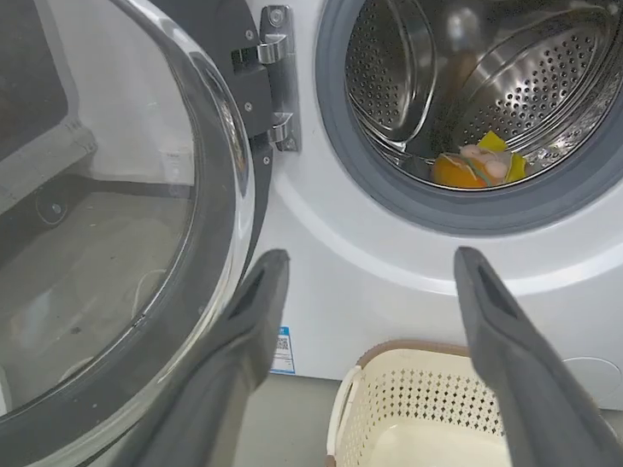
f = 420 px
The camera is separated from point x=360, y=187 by 47.2 cm.
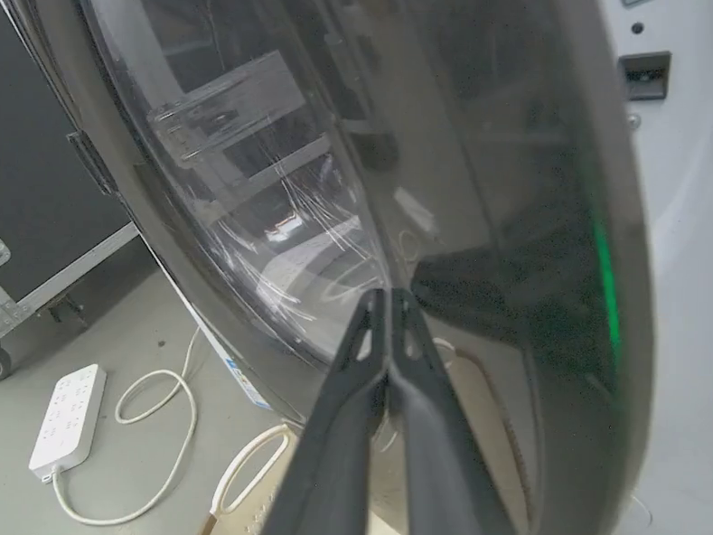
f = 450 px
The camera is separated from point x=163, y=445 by 75.3 cm.
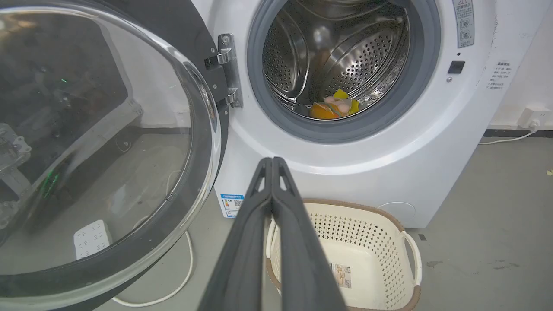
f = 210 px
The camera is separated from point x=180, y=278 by 56.3 cm.
